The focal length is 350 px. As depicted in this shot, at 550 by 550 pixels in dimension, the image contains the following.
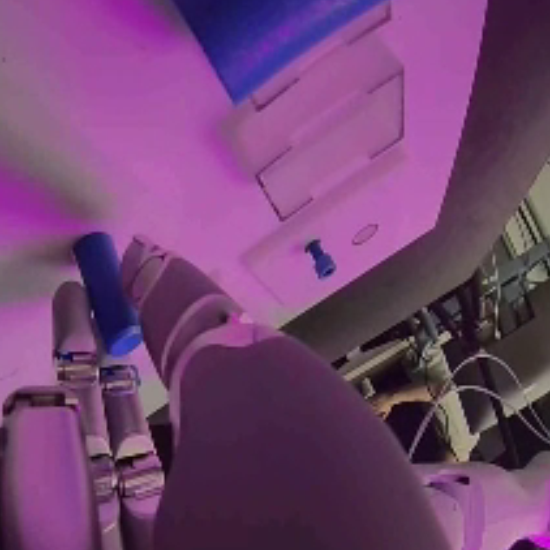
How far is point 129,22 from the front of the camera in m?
0.090

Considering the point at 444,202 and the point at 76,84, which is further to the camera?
the point at 444,202

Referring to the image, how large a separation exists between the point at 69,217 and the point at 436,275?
1.786 ft

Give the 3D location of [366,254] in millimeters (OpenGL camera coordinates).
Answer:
(80, 17, -314)

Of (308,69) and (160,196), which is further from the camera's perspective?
(160,196)

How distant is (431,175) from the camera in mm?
264

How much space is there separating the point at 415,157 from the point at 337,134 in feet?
0.349

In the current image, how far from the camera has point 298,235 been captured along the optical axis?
22.4 centimetres

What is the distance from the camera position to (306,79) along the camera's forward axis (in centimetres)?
12.5

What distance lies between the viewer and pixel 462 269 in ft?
2.062

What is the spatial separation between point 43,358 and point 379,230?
261mm

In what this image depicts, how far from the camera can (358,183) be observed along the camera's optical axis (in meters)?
0.213

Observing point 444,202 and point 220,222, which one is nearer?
point 220,222

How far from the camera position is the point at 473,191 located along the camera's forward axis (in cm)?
34.2

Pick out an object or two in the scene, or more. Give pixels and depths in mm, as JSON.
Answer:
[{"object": "small blue peg", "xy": [110, 288], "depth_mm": 120}]

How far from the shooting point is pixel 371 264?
1.154 ft

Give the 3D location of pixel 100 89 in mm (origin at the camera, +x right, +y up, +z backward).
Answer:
(-51, 50, -99)

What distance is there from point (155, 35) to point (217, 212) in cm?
8.8
